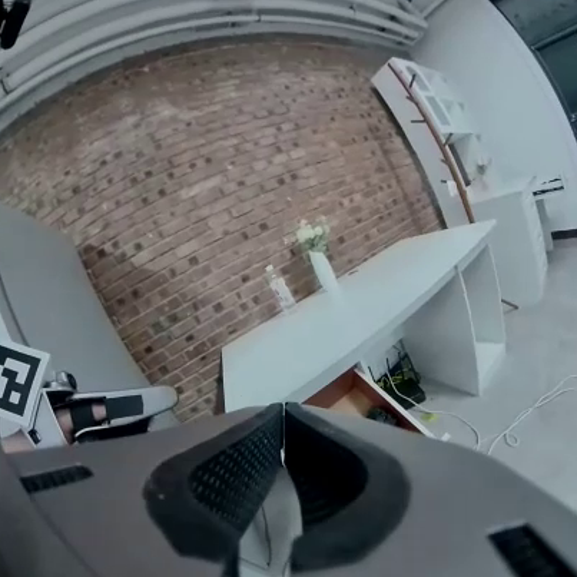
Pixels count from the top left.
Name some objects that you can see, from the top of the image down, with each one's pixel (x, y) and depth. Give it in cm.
white flower vase: [319, 262]; 89.7 cm
clear plastic bottle: [278, 285]; 85.2 cm
wooden drawer: [352, 394]; 58.0 cm

